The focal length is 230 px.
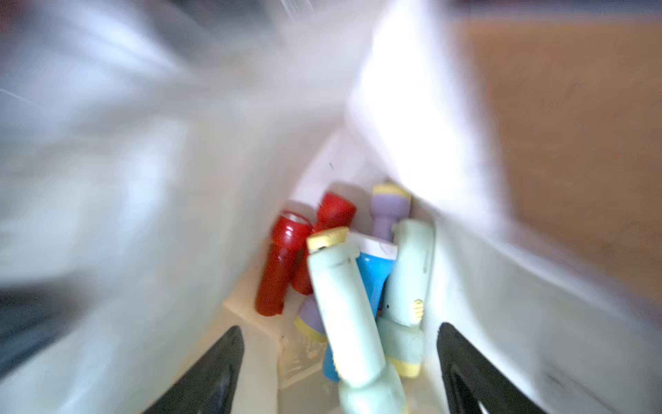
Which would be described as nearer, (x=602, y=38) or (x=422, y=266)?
(x=422, y=266)

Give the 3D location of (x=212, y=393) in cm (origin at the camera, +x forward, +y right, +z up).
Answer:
(7.9, -4.1, -6.0)

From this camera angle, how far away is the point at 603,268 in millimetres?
202

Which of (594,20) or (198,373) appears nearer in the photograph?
(198,373)

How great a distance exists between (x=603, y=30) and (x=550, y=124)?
0.388 ft

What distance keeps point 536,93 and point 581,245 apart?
164 mm

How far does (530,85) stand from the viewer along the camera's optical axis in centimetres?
27.0

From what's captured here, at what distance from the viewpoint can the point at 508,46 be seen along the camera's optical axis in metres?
0.294

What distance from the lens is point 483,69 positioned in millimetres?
298

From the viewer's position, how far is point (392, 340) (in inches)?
7.59

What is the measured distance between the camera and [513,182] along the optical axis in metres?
0.248

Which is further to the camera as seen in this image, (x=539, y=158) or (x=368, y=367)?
(x=539, y=158)

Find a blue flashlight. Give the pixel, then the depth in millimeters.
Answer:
[372,275], 191 millimeters

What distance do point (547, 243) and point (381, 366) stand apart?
19.7cm

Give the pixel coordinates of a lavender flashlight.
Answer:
(389,211)

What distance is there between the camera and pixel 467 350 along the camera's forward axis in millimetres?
80

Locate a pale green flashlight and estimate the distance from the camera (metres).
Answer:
(340, 297), 0.165 metres

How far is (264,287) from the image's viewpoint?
288mm

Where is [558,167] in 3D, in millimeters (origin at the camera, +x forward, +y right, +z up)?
(236, 233, 37)
